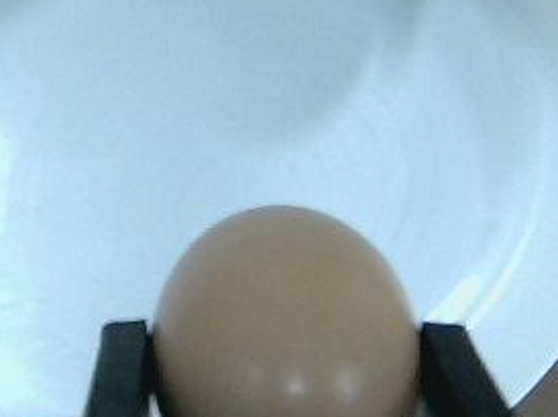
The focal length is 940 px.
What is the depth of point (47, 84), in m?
0.208
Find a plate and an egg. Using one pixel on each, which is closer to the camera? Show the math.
Plate: at (206, 51), depth ≈ 21.2 cm
Egg: at (286, 354), depth ≈ 12.9 cm
Depths: 12.9 < 21.2
Closer: egg
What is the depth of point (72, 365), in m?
0.242
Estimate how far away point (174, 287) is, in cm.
14.7
